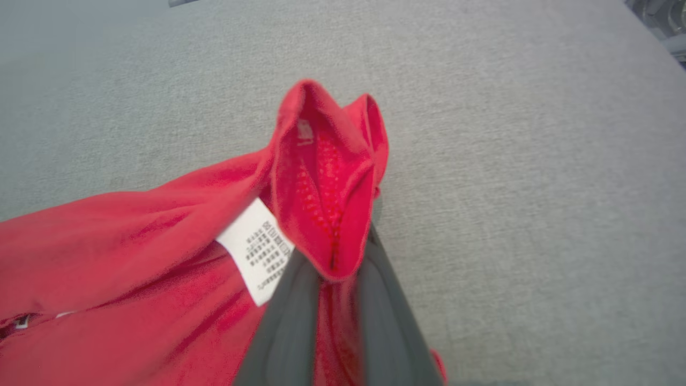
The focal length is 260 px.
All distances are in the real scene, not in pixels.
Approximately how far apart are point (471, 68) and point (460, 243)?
13.0 centimetres

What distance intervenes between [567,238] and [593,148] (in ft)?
0.208

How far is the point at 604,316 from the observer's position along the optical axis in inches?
4.75

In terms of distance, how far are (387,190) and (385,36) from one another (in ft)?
0.446

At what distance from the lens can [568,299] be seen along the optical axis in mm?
127

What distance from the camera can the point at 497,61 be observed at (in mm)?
191

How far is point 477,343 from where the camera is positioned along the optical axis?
127 millimetres

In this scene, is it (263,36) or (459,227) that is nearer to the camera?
(459,227)

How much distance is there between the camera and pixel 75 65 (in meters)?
0.267

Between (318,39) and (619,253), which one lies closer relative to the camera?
(619,253)

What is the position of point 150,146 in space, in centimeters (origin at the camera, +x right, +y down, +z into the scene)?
(-14.3, -3.3, 19.5)

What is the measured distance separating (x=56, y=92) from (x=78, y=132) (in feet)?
0.285

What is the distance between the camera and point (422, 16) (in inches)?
8.67

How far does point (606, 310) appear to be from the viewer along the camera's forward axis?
0.121m

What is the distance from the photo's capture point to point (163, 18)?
0.930ft

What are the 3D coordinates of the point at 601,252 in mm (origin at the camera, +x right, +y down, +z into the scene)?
(135, 32, 131)

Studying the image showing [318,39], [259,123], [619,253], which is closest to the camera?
[619,253]

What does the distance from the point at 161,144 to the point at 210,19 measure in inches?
6.18

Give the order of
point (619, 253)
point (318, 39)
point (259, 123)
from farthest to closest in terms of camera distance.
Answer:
1. point (318, 39)
2. point (259, 123)
3. point (619, 253)

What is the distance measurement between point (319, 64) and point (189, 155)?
0.118 m

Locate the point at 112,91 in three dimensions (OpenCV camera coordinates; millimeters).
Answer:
(-207, -89, 231)

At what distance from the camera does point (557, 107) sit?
171 mm

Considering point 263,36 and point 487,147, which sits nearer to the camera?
point 487,147
